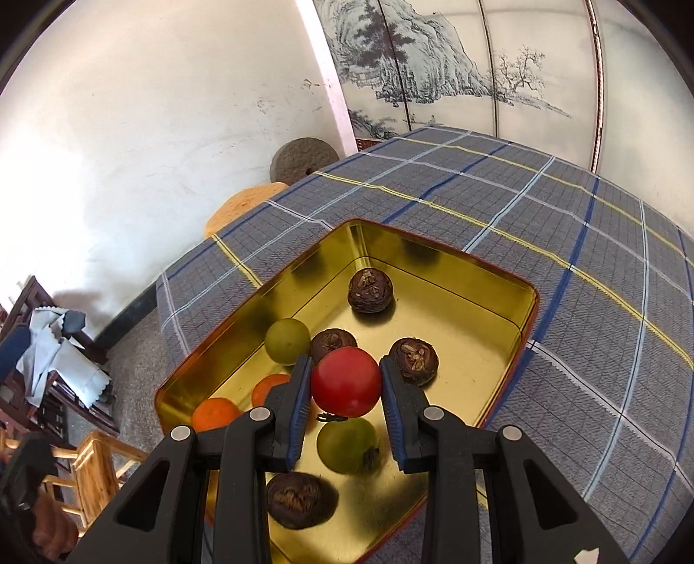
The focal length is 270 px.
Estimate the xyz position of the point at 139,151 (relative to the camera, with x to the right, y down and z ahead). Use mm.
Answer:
(-1078, -755, 927)

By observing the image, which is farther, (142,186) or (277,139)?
(277,139)

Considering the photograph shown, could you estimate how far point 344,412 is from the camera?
10.1cm

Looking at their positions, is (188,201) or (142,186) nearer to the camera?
(142,186)

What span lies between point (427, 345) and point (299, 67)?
174.4cm

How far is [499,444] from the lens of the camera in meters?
0.060

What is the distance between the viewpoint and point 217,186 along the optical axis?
4.340 ft

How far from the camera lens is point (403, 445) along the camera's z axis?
6.8cm

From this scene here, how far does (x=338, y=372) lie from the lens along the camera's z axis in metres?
0.103

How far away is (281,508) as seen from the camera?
4.40 inches

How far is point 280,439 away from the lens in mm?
69

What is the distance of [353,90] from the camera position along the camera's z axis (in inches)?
48.49

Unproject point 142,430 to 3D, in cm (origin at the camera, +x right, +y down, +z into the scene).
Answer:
(-95.2, 63.2, 85.9)

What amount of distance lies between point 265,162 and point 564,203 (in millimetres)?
1544

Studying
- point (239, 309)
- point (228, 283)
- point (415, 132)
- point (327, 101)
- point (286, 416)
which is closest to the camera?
point (286, 416)

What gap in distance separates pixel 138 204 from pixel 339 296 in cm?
149.6

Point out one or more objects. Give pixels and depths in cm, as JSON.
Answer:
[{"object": "gold-lined red tin", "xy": [477, 278], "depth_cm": 17.7}, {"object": "red tomato", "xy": [346, 382], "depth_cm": 10.0}]

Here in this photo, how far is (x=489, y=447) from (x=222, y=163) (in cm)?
162.0
